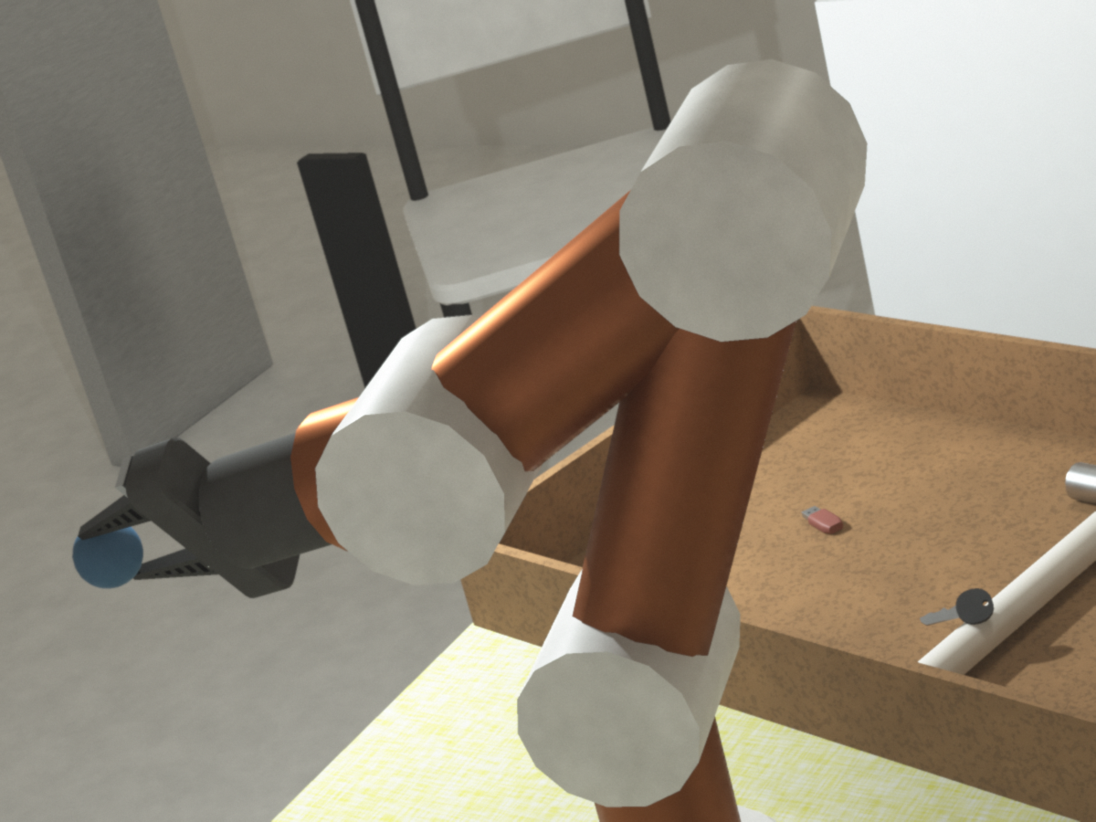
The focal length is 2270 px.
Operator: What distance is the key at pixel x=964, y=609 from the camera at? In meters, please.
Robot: 1.46 metres
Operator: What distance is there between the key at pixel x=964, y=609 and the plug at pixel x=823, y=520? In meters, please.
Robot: 0.22 metres
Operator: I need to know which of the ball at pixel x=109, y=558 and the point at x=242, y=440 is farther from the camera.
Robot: The point at x=242, y=440
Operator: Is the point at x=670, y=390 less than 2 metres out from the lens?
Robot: Yes
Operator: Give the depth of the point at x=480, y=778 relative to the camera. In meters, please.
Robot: 1.48 metres
